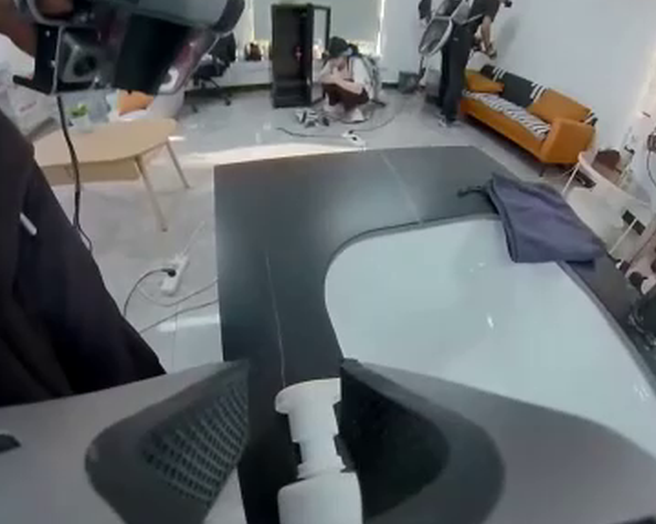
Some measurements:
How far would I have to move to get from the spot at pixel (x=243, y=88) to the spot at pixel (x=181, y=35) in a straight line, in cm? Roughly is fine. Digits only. 333
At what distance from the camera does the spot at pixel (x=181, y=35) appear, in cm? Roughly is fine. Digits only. 11
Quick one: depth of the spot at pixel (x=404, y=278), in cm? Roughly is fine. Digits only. 31
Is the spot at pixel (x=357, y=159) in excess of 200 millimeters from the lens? Yep
